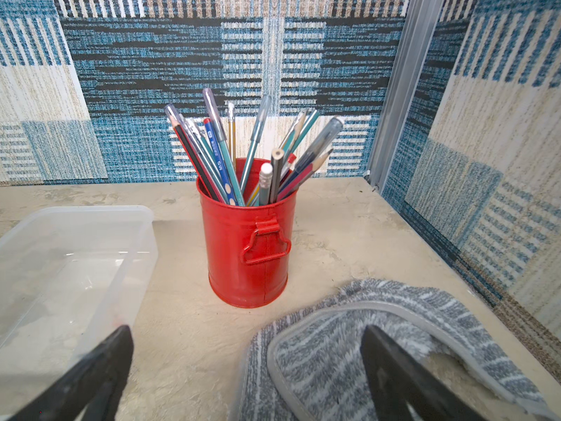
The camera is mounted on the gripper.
> Along the line the hand is pointing, how far ahead of the fingertips does the striped grey cloth seen at (330, 351) lie in cm? Number only.
5.4
> Determine the vertical component, in the gripper camera image, of the striped grey cloth seen at (330, 351)'s offset from the gripper's pointing line. Give it in cm. Number only. Count up as positive.
-8.3
> How far ahead of the fingertips, along the gripper's axis, is the red pencil cup seen at (247, 247) in cm? Number only.
9.9
> To grab the striped grey cloth seen at (330, 351), do I steer left or right?
right
> How far laterally do the gripper fingers have to travel to be aligned with the red pencil cup seen at (247, 247) in cm? Number only. Positive means right.
-0.3
